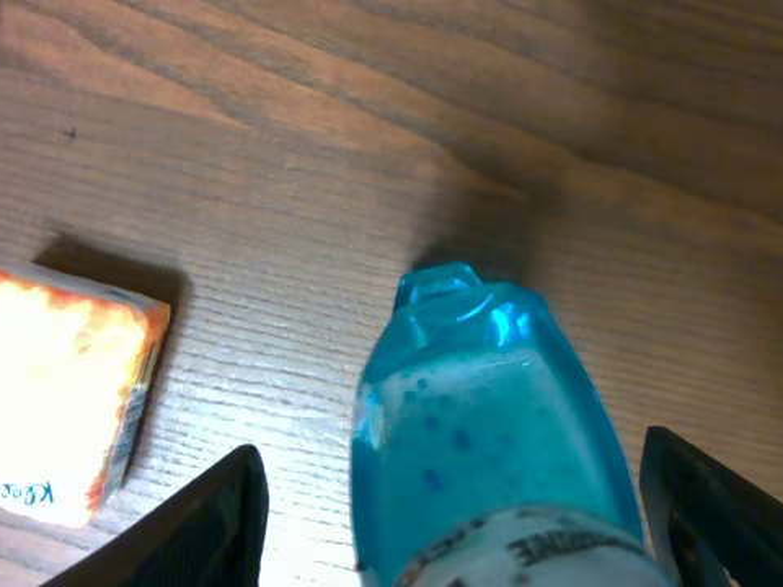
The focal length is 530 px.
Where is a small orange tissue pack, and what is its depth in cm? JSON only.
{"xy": [28, 434], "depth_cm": 15.8}
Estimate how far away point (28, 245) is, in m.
0.182
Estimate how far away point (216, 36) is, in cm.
18.0
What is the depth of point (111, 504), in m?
0.191
